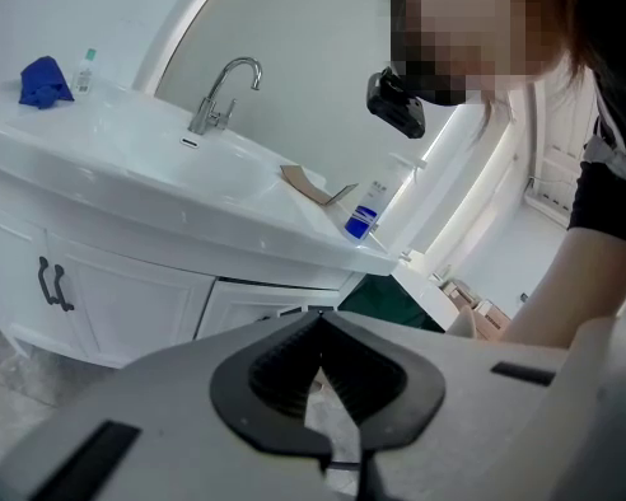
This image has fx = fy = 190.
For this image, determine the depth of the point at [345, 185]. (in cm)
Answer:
111.5
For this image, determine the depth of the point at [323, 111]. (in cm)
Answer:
76.2
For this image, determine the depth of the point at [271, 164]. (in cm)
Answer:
60.8
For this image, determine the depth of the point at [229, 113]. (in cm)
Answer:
47.9
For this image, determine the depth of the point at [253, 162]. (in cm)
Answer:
56.1
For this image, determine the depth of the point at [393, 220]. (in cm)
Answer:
139.1
